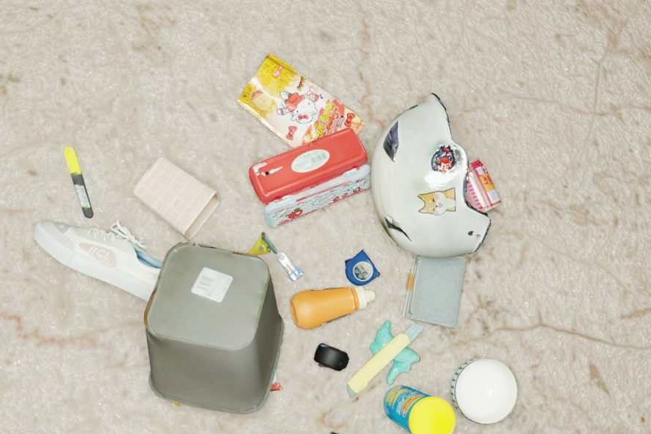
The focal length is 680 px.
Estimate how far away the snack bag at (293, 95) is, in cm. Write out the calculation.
Edge pixels: (262, 62), (359, 132)
Physical size ≈ 21.1 cm
Size in pixels = √((359 - 262)² + (132 - 62)²) = 120 px
Depth = focal length · physical size / size in pixels = 680 · 21.1 / 120 = 119.6 cm
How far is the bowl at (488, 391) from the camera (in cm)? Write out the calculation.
Edge pixels: (450, 390), (517, 390)
Physical size ≈ 11.9 cm
Size in pixels = 517 - 450 = 67 px
Depth = focal length · physical size / size in pixels = 680 · 11.9 / 67 = 120.8 cm
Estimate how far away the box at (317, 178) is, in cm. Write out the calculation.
Edge pixels: (257, 196), (367, 153)
Physical size ≈ 20.4 cm
Size in pixels = √((367 - 257)² + (196 - 153)²) = 118 px
Depth = focal length · physical size / size in pixels = 680 · 20.4 / 118 = 117.6 cm
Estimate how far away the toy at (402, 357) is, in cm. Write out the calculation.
Edge pixels: (376, 332), (409, 370)
Physical size ≈ 8.9 cm
Size in pixels = √((409 - 376)² + (370 - 332)²) = 50 px
Depth = focal length · physical size / size in pixels = 680 · 8.9 / 50 = 121.0 cm
